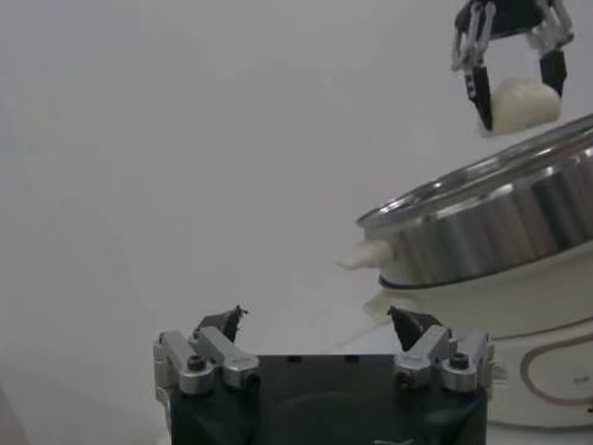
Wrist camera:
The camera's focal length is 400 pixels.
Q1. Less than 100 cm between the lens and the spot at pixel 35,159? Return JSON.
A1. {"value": true}

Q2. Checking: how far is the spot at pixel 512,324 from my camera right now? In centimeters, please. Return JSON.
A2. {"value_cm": 30.4}

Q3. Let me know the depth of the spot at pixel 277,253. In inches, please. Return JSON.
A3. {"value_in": 27.7}

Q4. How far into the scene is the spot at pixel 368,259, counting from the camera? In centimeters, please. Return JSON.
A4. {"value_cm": 37.5}

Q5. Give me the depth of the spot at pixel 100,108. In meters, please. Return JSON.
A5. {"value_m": 0.649}

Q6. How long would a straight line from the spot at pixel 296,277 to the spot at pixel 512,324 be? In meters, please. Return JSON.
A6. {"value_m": 0.438}

